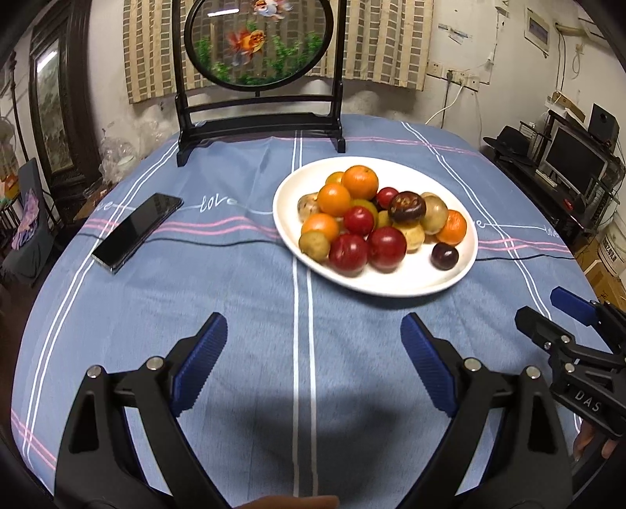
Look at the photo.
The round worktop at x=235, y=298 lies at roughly 22 cm from the camera.
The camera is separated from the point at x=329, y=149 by 47 cm.
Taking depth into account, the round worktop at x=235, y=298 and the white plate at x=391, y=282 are 15 cm apart.
